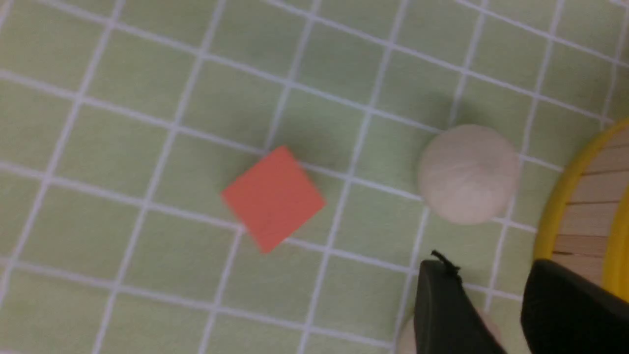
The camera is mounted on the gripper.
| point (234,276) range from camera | 8.9 inches |
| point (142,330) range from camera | 8.6 inches |
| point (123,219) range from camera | 8.7 inches |
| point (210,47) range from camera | 9.2 inches |
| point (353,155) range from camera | 9.5 inches |
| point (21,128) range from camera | 8.5 inches |
